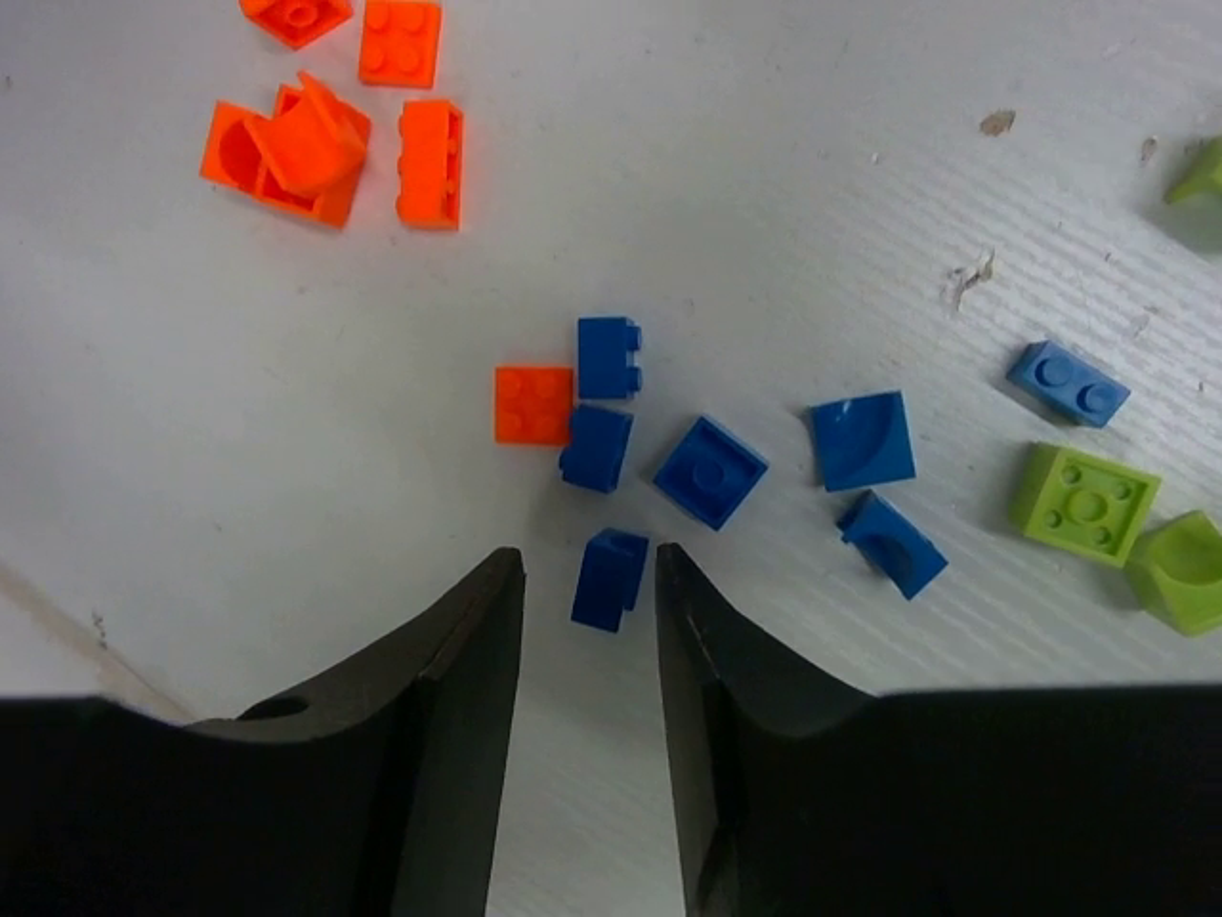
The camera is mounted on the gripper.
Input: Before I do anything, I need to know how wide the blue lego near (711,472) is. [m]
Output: 0.016 m.
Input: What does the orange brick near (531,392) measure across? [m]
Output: 0.016 m.
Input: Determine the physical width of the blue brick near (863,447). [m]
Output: 0.016 m.
